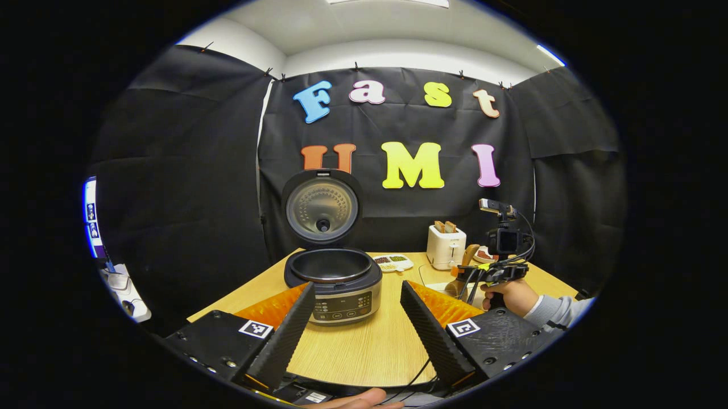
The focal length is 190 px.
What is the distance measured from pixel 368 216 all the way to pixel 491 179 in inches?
28.49

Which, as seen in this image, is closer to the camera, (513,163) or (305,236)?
(305,236)

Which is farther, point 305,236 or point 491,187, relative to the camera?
point 491,187

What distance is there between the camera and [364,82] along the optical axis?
2.920 ft

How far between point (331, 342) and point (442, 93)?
1.39m

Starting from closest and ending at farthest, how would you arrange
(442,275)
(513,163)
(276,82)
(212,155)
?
(442,275) < (212,155) < (513,163) < (276,82)

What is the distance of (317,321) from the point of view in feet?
0.97

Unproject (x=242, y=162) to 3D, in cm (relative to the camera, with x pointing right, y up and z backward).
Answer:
(-67.1, 28.5, -83.2)

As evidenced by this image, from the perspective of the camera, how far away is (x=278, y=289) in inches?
18.48

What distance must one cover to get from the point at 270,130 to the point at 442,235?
3.715 feet

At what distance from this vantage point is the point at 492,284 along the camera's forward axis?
8.98 inches

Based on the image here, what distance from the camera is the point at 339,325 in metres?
0.32

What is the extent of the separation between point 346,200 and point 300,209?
0.411ft

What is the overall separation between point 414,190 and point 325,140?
1.881 feet

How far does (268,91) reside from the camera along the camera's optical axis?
892 mm

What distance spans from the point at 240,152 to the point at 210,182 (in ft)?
0.87

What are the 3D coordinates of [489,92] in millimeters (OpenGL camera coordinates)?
(876, 893, -768)

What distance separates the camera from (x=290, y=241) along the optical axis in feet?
3.27

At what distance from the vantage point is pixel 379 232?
0.93 m

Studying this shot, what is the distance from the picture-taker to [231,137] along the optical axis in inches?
28.75

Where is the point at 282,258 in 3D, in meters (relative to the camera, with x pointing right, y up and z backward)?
(-0.496, -0.363, -1.012)

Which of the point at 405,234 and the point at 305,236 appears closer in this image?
the point at 305,236

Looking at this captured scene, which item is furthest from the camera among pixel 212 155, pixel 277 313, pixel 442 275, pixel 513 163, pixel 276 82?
pixel 276 82
